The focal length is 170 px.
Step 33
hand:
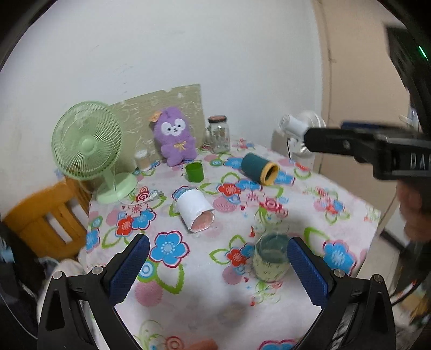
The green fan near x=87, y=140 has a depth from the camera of 11.9 inches.
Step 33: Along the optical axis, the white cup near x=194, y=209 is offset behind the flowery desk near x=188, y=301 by 3.8 inches.
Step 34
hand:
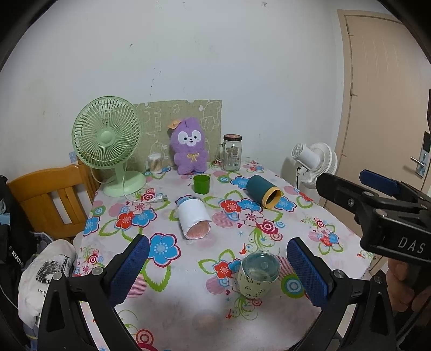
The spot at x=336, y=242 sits 13.0 inches from the camera.
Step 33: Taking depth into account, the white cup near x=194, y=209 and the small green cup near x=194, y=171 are 7.1 inches apart.
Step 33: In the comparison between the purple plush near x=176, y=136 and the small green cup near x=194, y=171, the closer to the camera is the small green cup.
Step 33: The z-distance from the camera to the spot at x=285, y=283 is 9.0 inches.
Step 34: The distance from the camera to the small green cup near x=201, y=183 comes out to 19.7 inches.
